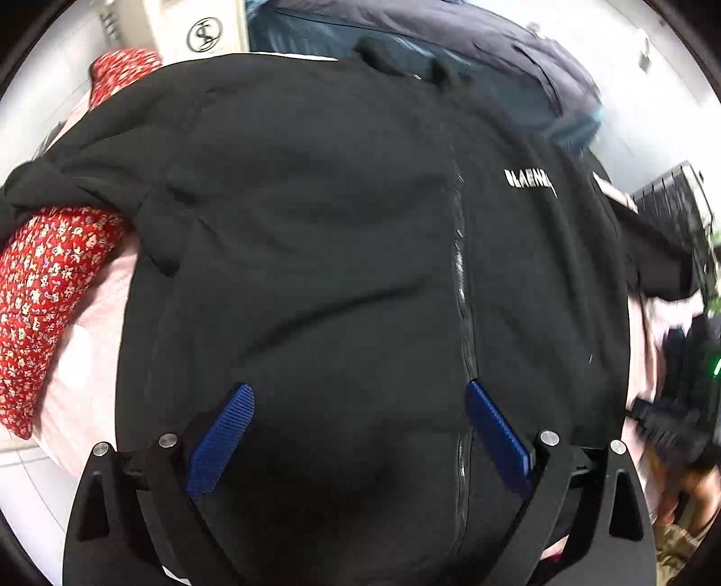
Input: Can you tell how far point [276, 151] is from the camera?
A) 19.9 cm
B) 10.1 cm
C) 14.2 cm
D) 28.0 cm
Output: A)
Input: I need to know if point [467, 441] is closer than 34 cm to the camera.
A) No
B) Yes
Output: B)
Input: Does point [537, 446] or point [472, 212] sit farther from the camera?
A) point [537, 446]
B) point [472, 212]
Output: B)
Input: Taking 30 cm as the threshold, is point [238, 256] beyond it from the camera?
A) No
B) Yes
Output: A)
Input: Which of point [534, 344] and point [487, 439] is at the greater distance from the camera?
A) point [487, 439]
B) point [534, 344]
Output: B)
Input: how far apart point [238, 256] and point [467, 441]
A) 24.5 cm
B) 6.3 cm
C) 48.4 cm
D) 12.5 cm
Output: A)
